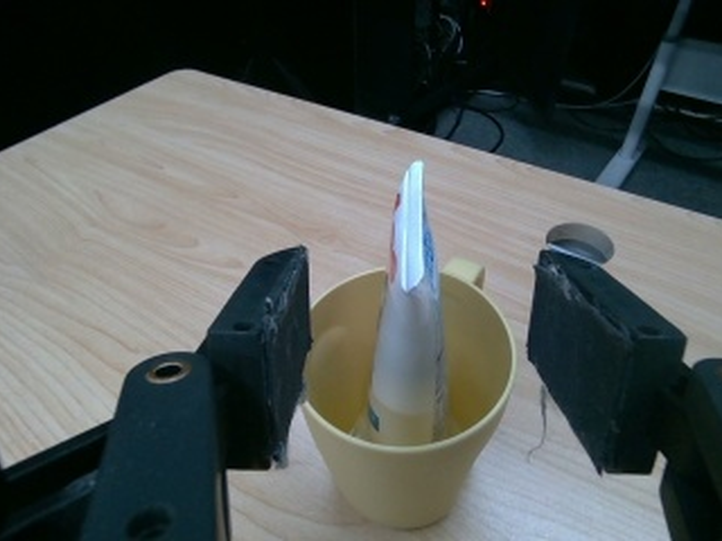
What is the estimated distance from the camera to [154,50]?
116.6 centimetres

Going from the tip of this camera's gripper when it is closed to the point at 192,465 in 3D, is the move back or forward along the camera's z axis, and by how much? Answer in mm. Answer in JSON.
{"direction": "back", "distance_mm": 60}

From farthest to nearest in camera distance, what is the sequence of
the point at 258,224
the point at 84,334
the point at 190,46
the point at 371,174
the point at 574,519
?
the point at 190,46, the point at 371,174, the point at 258,224, the point at 84,334, the point at 574,519

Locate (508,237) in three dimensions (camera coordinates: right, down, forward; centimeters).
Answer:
(11.4, -2.5, 37.5)

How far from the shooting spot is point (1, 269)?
1.279 ft

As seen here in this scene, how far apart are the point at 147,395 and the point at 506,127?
6.058 ft

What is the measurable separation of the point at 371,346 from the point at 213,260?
0.19 m

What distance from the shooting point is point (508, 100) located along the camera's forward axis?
1.89 metres

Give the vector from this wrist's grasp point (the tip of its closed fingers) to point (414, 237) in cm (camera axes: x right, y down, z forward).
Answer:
(0.2, -1.6, 2.6)

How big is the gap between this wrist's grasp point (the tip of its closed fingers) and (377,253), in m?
0.26

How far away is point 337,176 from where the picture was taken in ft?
1.48

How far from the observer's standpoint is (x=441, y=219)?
0.40 meters

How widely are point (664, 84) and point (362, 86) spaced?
851 millimetres

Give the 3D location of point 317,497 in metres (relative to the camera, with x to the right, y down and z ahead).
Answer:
(-0.022, 0.114, 0.248)

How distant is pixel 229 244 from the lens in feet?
1.28

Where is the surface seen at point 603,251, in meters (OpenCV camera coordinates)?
(0.181, -0.014, 0.357)

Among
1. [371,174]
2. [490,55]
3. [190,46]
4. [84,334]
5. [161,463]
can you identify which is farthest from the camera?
[490,55]

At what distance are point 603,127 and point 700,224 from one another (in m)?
1.53

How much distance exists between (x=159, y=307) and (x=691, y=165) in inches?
69.83

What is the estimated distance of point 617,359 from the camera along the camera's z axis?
0.07 metres

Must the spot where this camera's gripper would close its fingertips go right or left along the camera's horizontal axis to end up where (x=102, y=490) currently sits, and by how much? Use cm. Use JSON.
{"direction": "left", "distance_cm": 3.9}

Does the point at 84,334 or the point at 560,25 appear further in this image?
the point at 560,25

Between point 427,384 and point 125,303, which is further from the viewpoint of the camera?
point 125,303

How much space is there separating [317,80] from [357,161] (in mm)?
1284

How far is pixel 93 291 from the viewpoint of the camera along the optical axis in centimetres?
36.4

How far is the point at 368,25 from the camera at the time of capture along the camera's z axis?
1232mm
